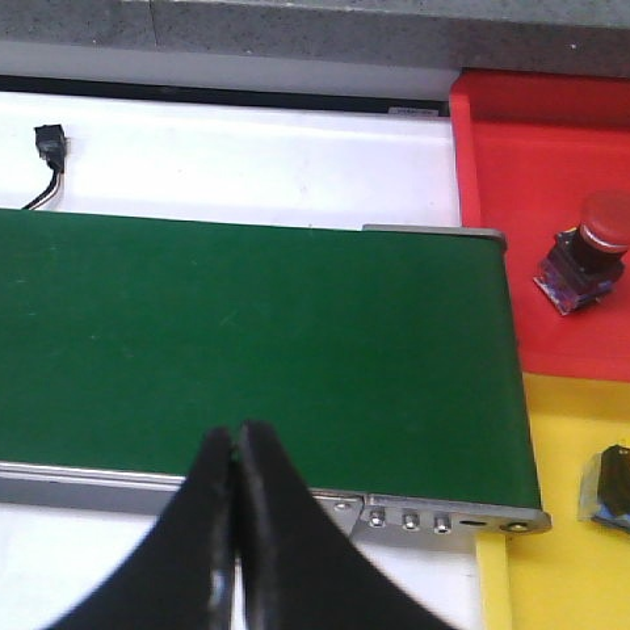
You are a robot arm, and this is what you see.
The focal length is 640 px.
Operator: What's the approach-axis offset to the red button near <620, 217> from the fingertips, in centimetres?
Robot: 24.9 centimetres.
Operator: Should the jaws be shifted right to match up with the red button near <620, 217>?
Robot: Yes.
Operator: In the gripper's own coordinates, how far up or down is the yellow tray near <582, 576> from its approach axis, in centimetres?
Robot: 17.3 centimetres down.
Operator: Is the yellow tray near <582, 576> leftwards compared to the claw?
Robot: No.
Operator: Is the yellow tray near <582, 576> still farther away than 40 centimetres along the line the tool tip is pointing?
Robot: No.
